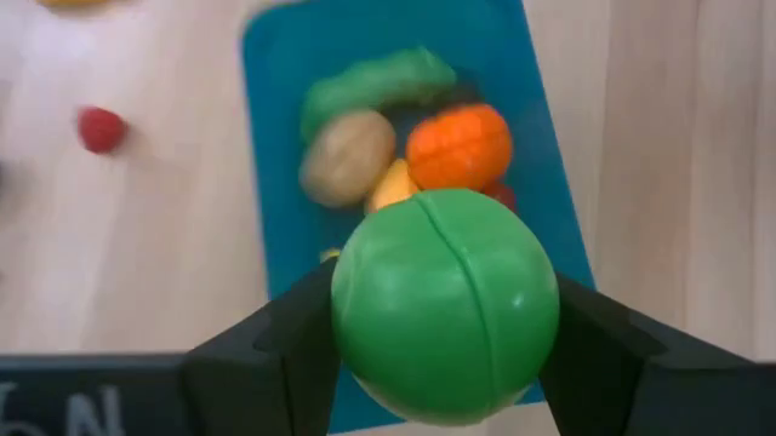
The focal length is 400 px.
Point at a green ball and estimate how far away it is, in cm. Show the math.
Location: (445, 285)
Opposite edges: (332, 307), (558, 307)
Size in the image = 558 - 332 = 226 px
Real size: about 4.5 cm
Depth = focal length * real size / size in the image = 400 * 4.5 / 226 = 8.0 cm
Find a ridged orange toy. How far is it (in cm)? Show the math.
Location: (458, 143)
Opposite edges: (408, 147), (511, 147)
Size in the image = 511 - 408 = 103 px
Real size: about 5.0 cm
Depth = focal length * real size / size in the image = 400 * 5.0 / 103 = 19.4 cm
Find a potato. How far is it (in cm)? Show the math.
Location: (348, 158)
Opposite edges: (318, 201), (378, 114)
Size in the image = sqrt((378 - 318)^2 + (201 - 114)^2) = 106 px
Real size: about 5.5 cm
Depth = focal length * real size / size in the image = 400 * 5.5 / 106 = 20.8 cm
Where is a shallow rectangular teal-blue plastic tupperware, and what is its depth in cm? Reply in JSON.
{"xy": [311, 36], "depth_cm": 19.5}
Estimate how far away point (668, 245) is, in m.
0.221
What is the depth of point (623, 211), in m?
0.226
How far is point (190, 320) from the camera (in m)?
0.233
